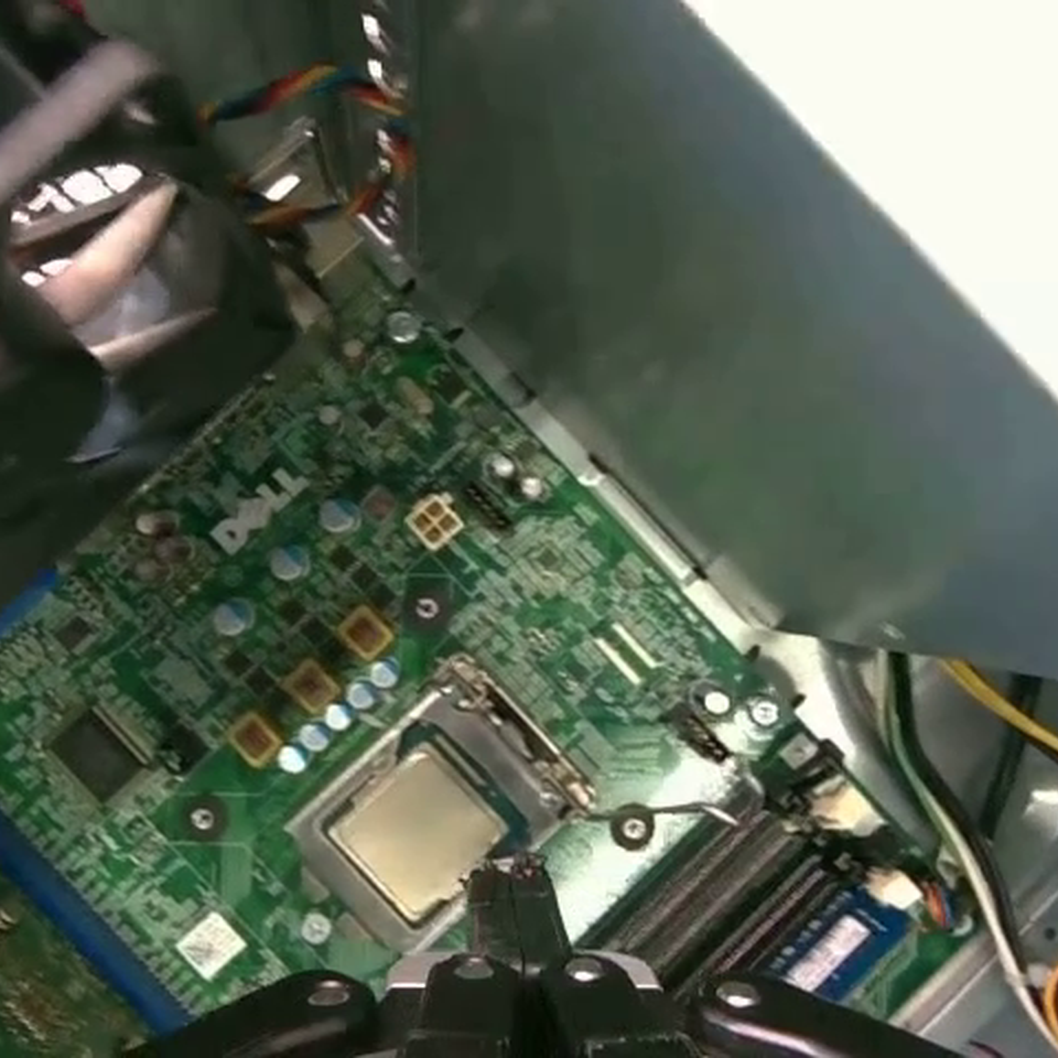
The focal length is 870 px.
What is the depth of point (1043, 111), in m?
0.081
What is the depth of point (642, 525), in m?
0.227
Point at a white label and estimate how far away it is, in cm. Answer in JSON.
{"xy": [210, 946], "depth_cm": 21.3}
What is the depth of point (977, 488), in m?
0.101
